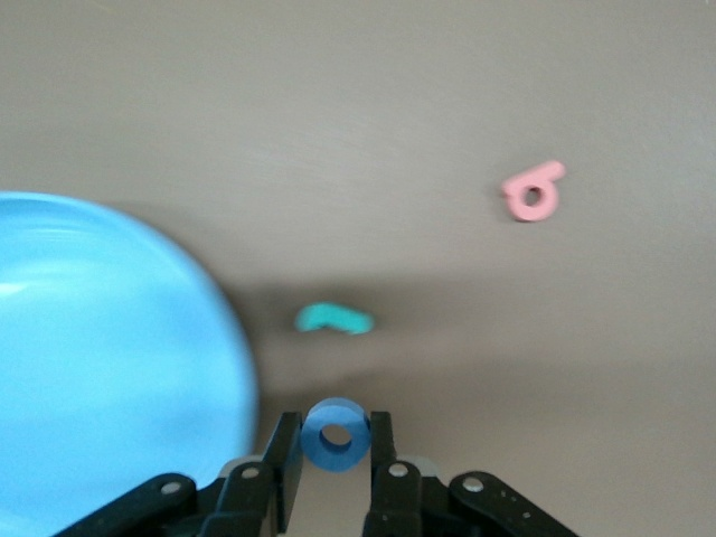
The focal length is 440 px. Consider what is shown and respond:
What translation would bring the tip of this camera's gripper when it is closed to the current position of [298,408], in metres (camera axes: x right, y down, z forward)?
(-0.024, 0.010, 0.068)

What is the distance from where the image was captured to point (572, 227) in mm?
234

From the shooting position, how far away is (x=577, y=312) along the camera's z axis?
0.780 ft

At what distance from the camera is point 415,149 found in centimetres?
22.5

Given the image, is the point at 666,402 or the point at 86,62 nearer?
the point at 86,62

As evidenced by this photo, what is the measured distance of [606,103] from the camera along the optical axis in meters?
0.23

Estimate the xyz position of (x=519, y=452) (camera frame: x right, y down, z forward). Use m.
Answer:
(0.089, 0.100, 0.242)

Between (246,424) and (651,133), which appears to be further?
(651,133)

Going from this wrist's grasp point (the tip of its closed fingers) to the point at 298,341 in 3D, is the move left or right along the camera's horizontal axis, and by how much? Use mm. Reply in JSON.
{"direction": "left", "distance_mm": 23}

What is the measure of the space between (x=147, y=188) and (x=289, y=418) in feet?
0.46

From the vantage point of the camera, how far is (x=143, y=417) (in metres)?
0.22

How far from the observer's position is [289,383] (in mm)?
230

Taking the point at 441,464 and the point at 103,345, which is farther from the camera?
the point at 441,464

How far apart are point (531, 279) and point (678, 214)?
0.09 metres

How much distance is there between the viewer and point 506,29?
22.2 centimetres

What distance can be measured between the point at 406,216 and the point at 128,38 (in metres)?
0.16

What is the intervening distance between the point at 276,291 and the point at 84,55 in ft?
0.49

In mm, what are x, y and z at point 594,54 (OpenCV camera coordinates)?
(123, -115, 226)

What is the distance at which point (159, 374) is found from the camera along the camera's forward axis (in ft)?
0.72

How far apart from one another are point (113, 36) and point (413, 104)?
0.15m

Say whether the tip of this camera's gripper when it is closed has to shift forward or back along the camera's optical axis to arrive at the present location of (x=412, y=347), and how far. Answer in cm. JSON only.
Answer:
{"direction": "forward", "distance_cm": 6.9}

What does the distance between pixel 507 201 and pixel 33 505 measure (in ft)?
0.95

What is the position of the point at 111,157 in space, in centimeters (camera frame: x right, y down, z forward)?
(-12.5, -5.8, 21.5)

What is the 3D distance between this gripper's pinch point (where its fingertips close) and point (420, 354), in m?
0.08

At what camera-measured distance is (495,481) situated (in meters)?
0.11
